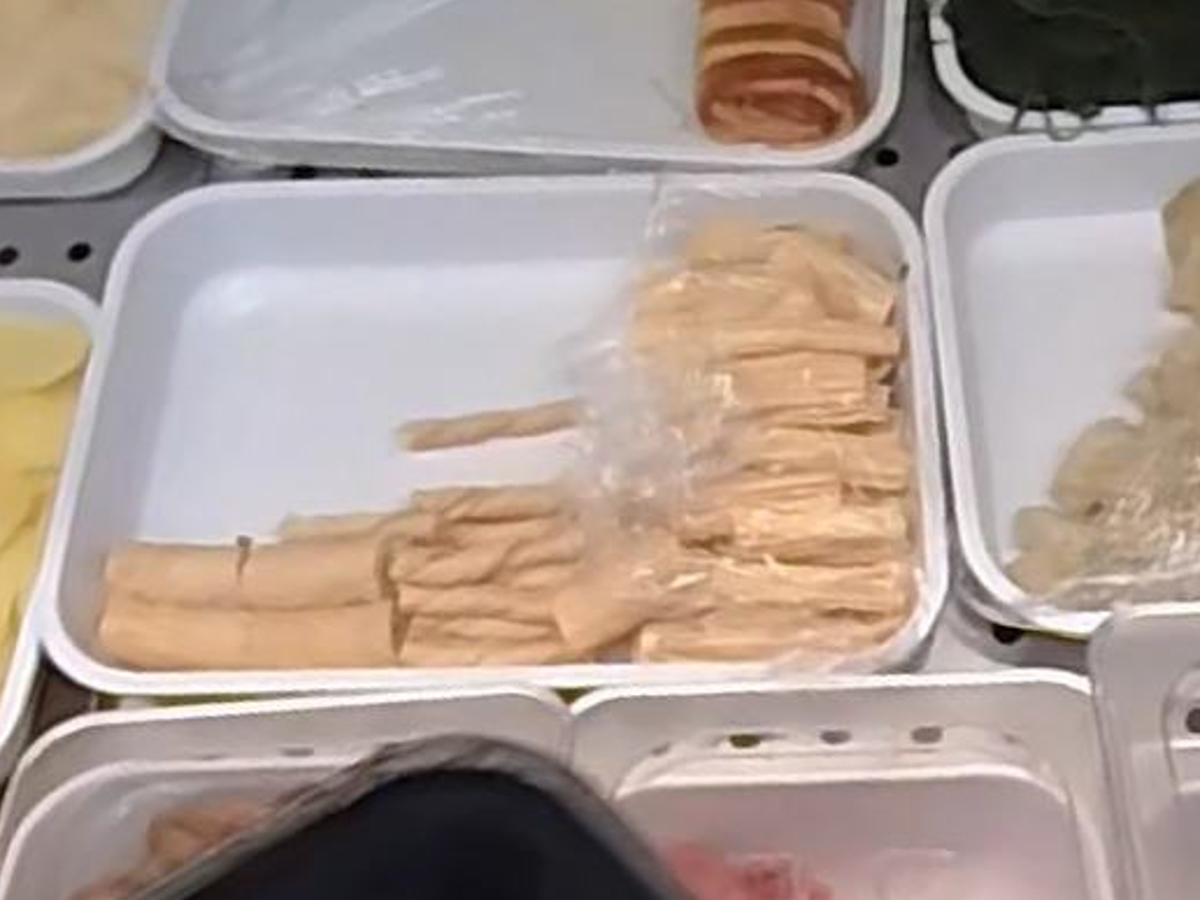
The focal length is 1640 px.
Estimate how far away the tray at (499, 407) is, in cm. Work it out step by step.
Edges: (79, 440), (936, 418)
Actual size ≈ 29.8 cm
Size in pixels = √((936 - 79)² + (440 - 418)²) = 857 px
Distance from the camera = focal length · actual size / size in pixels = 1640 · 29.8 / 857 = 57.0 cm
